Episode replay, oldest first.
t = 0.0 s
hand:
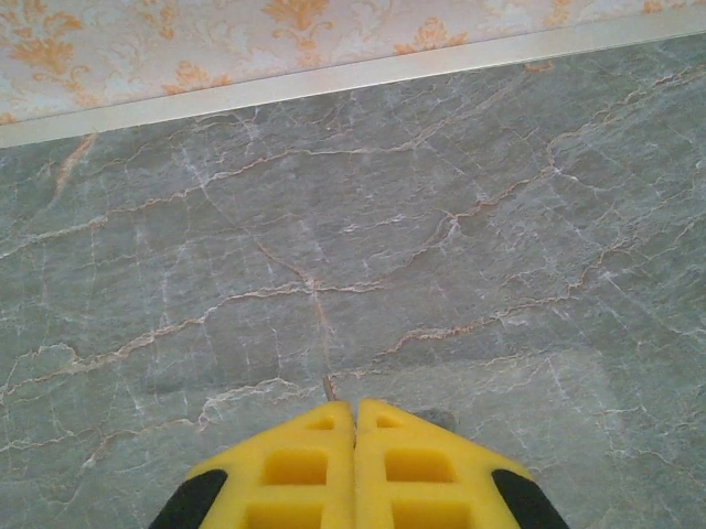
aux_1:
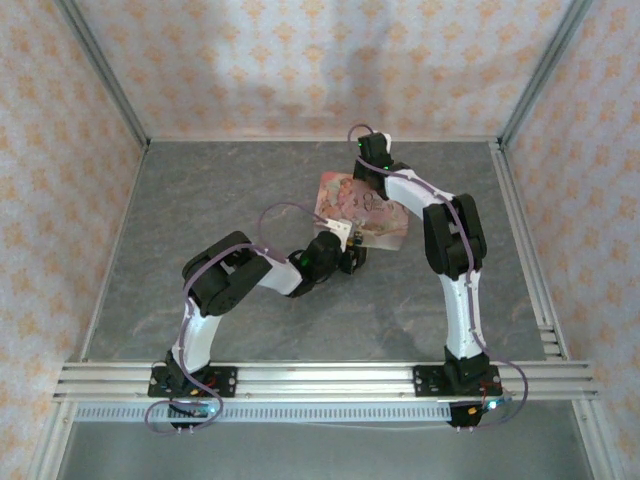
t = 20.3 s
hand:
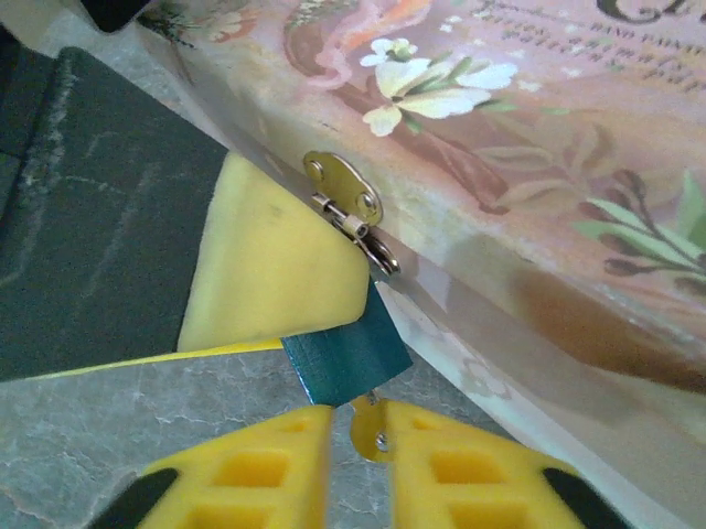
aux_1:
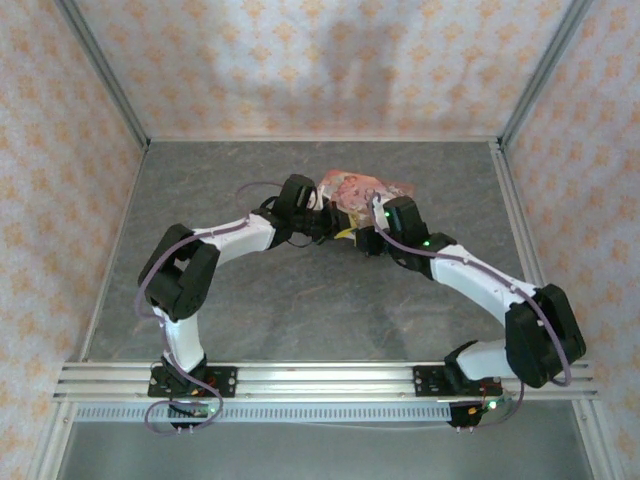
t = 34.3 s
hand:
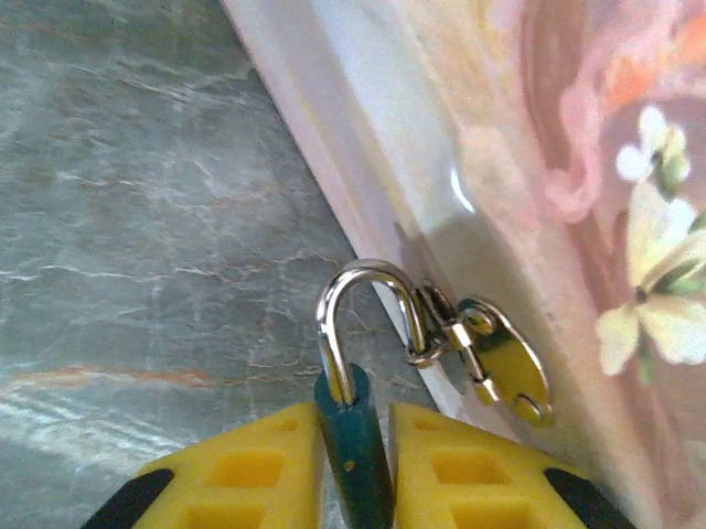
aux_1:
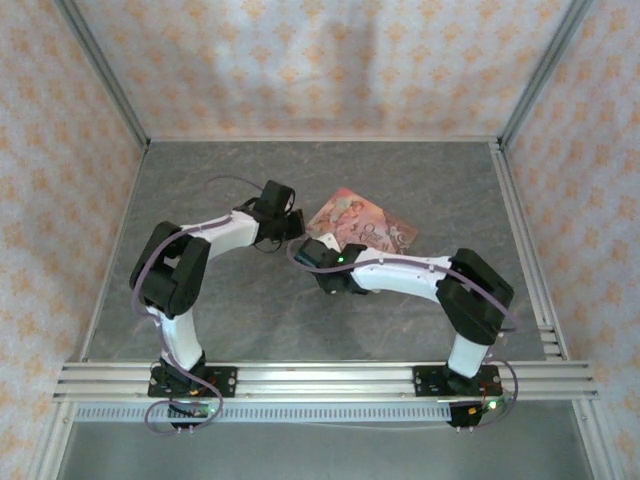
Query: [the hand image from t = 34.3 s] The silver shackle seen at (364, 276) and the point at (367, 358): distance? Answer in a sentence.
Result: Taking depth into account, the silver shackle seen at (364, 276) and the point at (367, 358) are 7.0 centimeters apart.
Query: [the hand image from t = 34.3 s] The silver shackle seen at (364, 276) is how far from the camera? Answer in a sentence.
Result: The distance between the lens and the silver shackle seen at (364, 276) is 7.7 centimeters.
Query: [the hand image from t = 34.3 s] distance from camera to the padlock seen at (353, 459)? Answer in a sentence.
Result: The camera sees the padlock seen at (353, 459) at a depth of 7.6 centimeters.
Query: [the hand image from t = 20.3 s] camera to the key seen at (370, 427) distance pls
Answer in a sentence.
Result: The photo places the key seen at (370, 427) at a depth of 9.5 centimeters.
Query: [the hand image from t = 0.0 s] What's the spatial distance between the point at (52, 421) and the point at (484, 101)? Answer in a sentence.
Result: The vector from the point at (52, 421) to the point at (484, 101) has a length of 24.4 centimeters.
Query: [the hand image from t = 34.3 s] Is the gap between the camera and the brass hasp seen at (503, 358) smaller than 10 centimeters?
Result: Yep.
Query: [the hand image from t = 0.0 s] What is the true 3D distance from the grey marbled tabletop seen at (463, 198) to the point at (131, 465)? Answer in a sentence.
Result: The actual distance between the grey marbled tabletop seen at (463, 198) and the point at (131, 465) is close to 17.7 centimeters.
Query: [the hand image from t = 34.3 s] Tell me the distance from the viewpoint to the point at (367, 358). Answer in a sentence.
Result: Measured from the camera, the point at (367, 358) is 14.1 centimeters away.
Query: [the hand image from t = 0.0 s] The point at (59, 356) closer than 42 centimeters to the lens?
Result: Yep.
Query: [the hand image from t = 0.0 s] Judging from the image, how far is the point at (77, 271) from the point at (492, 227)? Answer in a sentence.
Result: As the crow flies, the point at (77, 271) to the point at (492, 227) is 19.5 centimeters.
